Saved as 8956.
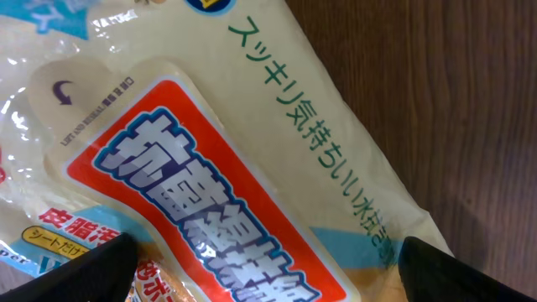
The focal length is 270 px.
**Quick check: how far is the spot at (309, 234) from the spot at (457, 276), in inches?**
1.5 inches

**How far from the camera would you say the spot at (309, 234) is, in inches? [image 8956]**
3.2 inches

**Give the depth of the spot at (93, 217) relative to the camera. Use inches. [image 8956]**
3.3 inches

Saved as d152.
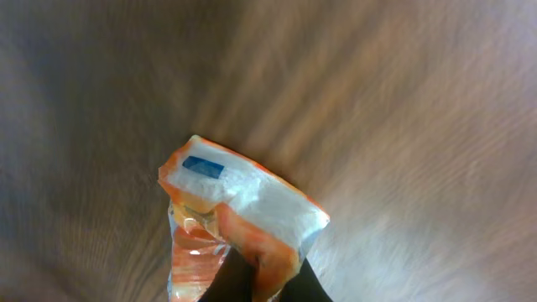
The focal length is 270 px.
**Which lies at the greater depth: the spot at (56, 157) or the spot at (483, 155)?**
The spot at (56, 157)

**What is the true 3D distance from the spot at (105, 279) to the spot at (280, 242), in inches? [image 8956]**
2.1 inches

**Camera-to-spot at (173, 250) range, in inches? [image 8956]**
3.3 inches

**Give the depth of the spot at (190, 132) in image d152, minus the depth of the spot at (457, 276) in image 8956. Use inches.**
1.1 inches

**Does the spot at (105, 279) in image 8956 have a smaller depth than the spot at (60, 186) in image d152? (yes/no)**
Yes

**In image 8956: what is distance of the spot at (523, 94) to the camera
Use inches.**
4.6 inches

